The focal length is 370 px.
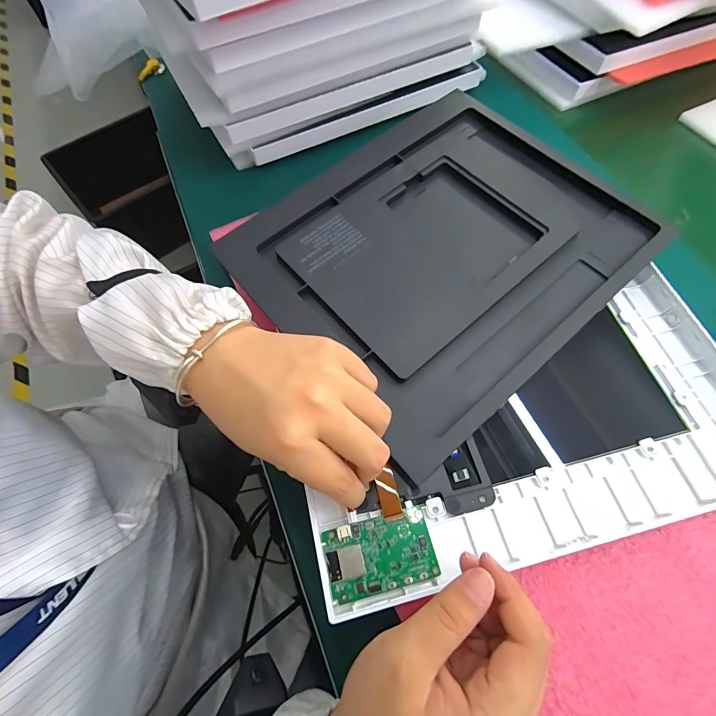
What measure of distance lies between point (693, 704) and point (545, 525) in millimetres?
114

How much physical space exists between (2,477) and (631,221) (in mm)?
465

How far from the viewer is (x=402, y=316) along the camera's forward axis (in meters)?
0.278

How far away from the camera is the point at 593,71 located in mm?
444

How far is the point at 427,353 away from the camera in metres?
0.261

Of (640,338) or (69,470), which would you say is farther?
(640,338)

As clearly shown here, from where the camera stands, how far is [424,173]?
0.336 metres

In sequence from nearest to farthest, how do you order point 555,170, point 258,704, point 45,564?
1. point 45,564
2. point 258,704
3. point 555,170

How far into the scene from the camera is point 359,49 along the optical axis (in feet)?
1.239

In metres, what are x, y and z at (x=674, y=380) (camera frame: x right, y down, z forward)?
(0.229, 0.017, 0.270)

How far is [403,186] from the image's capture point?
33.0cm

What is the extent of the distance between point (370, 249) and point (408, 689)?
0.272 meters

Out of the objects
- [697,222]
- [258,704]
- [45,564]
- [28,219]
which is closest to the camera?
[45,564]

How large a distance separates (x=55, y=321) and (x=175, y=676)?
341mm

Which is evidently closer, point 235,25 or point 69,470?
point 69,470

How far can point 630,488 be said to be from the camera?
238 mm

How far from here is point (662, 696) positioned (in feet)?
0.677

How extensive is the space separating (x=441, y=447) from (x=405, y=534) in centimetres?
5.7

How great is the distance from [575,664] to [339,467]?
18.0cm

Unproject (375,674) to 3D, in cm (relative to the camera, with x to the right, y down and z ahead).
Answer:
(0.8, 14.2, 16.7)

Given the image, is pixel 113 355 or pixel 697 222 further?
pixel 697 222

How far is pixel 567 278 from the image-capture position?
29.4cm

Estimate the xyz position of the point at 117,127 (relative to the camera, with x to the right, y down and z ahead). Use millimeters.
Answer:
(-775, -744, 1202)
